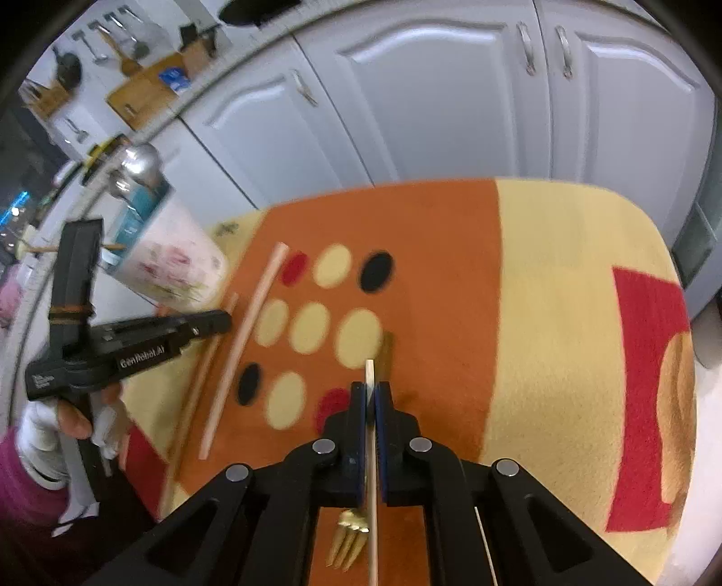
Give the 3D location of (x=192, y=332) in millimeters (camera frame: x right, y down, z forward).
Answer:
(-133, 10, 188)

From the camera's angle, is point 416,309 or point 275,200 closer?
point 416,309

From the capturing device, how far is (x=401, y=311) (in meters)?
0.176

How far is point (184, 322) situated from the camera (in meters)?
0.185

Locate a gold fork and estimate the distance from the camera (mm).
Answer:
(347,541), 118 mm

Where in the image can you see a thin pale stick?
[370, 372]

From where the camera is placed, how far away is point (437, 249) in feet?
0.616

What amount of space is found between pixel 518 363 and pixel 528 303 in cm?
3.8

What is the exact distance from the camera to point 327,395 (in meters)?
0.168

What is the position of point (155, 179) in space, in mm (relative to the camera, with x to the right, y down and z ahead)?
(-201, -136, 188)

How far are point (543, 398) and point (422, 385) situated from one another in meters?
0.068

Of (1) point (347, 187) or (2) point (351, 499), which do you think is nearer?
(2) point (351, 499)

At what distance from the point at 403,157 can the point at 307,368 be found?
56.8 cm

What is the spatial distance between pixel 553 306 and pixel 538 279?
0.021 meters

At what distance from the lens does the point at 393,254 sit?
0.201 meters

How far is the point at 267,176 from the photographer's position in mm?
717

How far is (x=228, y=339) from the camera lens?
230 millimetres

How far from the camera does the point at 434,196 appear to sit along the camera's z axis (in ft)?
0.706

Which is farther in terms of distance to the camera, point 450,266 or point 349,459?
point 450,266
